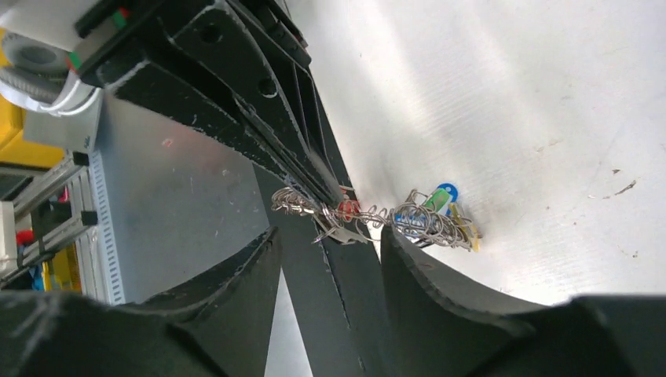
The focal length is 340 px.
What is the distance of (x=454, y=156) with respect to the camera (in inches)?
13.79

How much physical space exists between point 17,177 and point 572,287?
2813mm

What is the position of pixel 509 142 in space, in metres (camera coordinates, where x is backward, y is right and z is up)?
(-0.328, 0.171, 0.047)

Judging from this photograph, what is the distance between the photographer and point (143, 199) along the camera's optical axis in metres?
0.570

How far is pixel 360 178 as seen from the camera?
394 mm

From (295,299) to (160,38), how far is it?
35.8 centimetres

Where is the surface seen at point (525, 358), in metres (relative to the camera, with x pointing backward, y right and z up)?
(-0.043, 0.025, -0.022)

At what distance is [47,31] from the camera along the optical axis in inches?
4.14

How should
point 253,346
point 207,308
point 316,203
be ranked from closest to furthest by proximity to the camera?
point 207,308
point 253,346
point 316,203

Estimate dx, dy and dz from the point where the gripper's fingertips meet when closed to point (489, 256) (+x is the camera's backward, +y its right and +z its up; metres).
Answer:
(-0.177, 0.152, -0.045)

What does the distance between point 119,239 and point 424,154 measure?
53.8cm

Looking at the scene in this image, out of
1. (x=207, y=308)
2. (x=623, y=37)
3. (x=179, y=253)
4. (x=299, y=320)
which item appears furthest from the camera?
(x=179, y=253)

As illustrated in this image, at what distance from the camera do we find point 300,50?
181 millimetres

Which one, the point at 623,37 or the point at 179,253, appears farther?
the point at 179,253

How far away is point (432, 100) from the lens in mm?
366

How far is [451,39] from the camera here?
362 mm

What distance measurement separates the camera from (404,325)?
0.100m

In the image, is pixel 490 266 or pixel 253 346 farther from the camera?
pixel 490 266

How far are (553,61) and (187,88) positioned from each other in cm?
33.5

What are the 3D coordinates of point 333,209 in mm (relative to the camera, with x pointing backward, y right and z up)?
(-196, 0, -10)

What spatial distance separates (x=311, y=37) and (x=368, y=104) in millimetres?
130

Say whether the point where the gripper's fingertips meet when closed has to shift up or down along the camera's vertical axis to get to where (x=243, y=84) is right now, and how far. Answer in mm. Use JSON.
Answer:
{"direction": "up", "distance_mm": 60}

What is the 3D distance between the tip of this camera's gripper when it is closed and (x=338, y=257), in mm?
256

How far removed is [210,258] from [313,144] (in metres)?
0.361

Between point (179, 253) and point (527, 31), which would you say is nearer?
point (527, 31)

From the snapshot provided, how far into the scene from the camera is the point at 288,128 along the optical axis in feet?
0.514

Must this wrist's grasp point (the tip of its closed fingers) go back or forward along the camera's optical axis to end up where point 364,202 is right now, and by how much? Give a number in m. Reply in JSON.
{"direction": "forward", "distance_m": 0.240}
